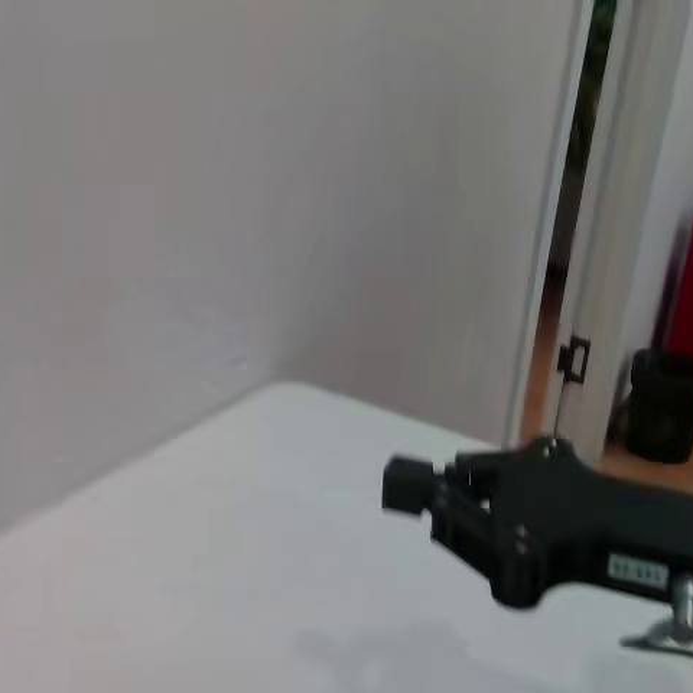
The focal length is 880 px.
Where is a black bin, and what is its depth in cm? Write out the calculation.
Location: (673, 386)
Endpoints: (646, 458), (680, 355)
Apparent size = sqrt((680 - 646)^2 + (458 - 355)^2) = 108 px
Physical size: about 29.5 cm
Depth = focal length * physical size / apparent size = 880 * 29.5 / 108 = 240.4 cm
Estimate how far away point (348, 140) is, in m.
0.738
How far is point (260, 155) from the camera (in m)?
0.632
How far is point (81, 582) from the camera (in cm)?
47.2
